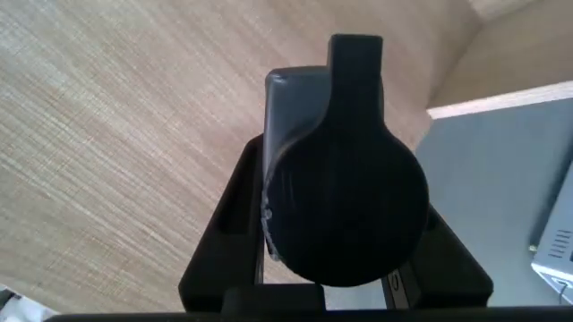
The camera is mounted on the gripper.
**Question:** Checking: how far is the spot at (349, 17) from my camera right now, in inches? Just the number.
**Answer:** 11.1

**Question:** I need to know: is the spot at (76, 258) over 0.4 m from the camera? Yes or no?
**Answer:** No.

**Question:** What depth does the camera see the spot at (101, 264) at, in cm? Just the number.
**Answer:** 20.9

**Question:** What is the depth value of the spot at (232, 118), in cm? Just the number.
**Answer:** 24.2

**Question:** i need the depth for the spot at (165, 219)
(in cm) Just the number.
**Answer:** 22.5

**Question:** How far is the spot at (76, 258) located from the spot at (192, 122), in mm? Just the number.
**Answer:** 127

